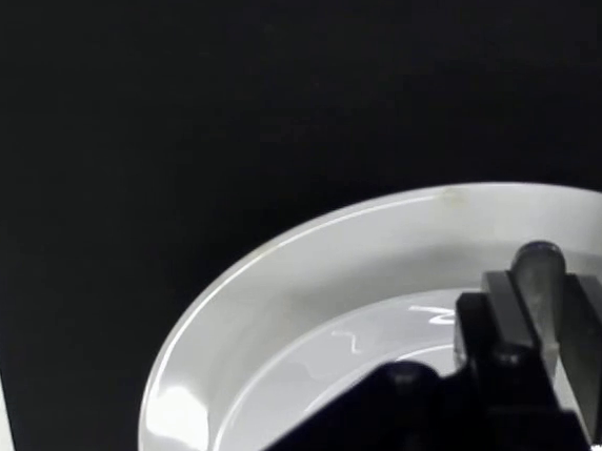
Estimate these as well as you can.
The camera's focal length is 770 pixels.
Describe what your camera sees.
A glossy white round dish, partly cut off by the frame, sits against a plain black surface. Dark gripper parts reach over it from the lower right, and light glints off the dish at the lower left. A sliver of something pale shows at the lower left edge of the view.
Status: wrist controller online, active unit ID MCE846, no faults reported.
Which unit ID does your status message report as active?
The active unit ID is MCE846.
At what distance from the camera does the surface at (240, 17) appear? Use a full sentence.
The distance between the lens and the surface at (240, 17) is 8.5 inches.
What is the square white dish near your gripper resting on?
The white dish has a rounded rim rather than a square one, and it rests on a black surface.
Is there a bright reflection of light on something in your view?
Yes, there is.
